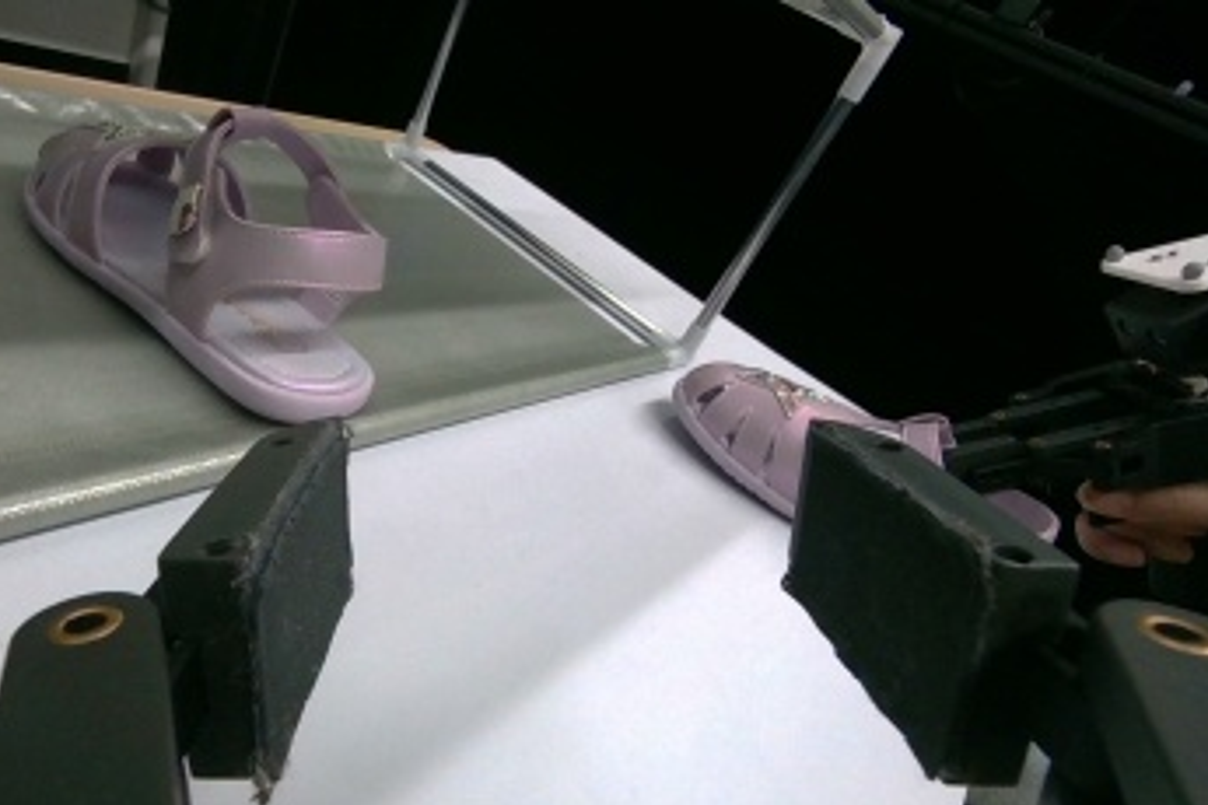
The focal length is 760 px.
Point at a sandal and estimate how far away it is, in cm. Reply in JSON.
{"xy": [243, 285], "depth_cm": 22.3}
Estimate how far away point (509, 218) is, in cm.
51.9
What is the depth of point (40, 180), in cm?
27.5
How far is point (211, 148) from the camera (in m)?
0.233
